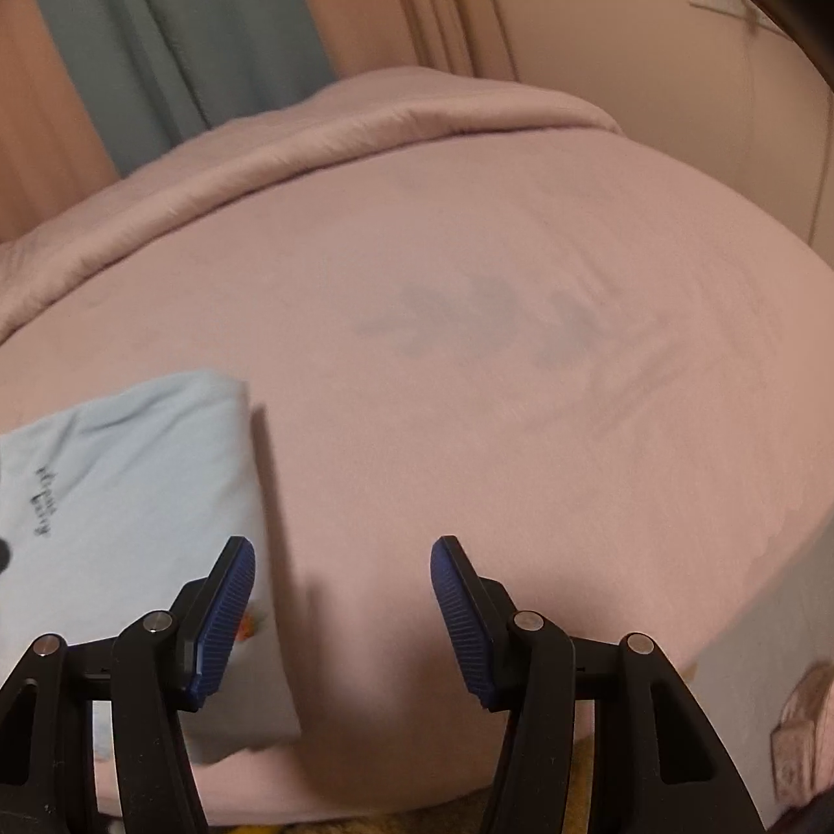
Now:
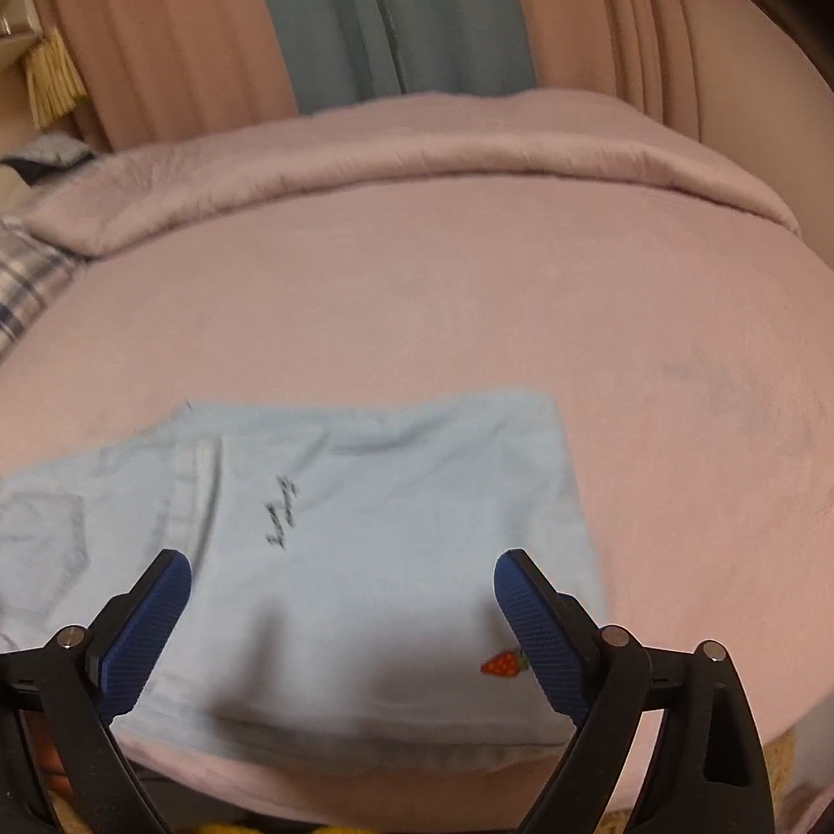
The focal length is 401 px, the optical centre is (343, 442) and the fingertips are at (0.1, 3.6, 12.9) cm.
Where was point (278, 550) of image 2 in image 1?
[45, 540]
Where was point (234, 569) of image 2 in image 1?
[20, 566]
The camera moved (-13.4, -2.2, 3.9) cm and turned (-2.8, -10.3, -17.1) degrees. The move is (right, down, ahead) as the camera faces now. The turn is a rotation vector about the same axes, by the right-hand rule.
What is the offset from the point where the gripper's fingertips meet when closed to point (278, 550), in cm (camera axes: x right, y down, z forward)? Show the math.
Same point in image 1: (45, 540)
Lens distortion: too large to triangulate
Estimated depth ≈ 16.6 cm
Right of the camera ≈ -2.8 cm
Down from the camera ≈ 4.7 cm
Offset = (right, down, depth) - fingertips = (-2.8, 4.7, 16.6) - (0.1, 3.6, 12.9) = (-2.9, 1.1, 3.7) cm
Between the fingers? no
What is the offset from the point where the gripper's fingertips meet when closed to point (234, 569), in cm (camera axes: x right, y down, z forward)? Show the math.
Same point in image 1: (20, 566)
Lens distortion: too large to triangulate
Estimated depth ≈ 16.4 cm
Right of the camera ≈ -4.8 cm
Down from the camera ≈ 5.6 cm
Offset = (right, down, depth) - fingertips = (-4.8, 5.6, 16.4) - (0.1, 3.6, 12.9) = (-4.9, 2.0, 3.5) cm
Between the fingers? no
